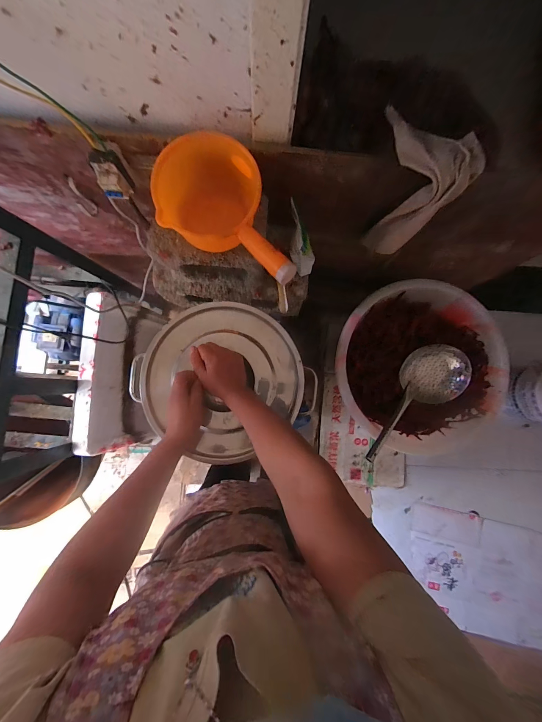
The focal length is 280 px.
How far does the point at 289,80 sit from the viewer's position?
0.40m

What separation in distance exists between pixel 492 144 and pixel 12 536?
2467mm

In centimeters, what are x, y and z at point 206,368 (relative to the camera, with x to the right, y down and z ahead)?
(-11.5, 1.4, 49.7)

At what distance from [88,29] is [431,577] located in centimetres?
200.9

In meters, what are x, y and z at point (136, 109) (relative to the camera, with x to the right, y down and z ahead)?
(-0.226, -0.421, 0.468)

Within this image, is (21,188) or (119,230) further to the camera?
(119,230)

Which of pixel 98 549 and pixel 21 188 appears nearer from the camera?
pixel 98 549

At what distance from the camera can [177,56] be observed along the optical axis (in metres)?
0.39

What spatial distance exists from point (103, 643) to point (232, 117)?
2.234 feet

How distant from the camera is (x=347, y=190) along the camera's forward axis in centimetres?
98.1

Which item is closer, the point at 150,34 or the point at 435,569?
the point at 150,34

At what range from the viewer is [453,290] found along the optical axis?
861 millimetres

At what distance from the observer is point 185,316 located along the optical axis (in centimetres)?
55.9

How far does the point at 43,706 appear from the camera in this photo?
16.7 centimetres

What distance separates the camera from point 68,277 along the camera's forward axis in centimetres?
82.4

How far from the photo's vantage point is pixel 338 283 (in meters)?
1.10

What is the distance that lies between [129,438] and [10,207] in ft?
2.24

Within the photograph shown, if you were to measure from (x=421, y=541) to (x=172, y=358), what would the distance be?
1481 mm

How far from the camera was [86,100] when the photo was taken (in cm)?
46.1

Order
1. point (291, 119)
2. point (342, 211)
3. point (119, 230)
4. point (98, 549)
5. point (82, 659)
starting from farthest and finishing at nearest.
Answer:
point (342, 211) → point (119, 230) → point (291, 119) → point (98, 549) → point (82, 659)

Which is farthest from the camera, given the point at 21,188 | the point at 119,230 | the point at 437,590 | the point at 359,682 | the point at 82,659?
the point at 437,590

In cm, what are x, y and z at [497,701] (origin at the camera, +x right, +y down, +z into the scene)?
(14.2, 21.4, 17.6)

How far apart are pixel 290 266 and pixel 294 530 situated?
0.36 meters
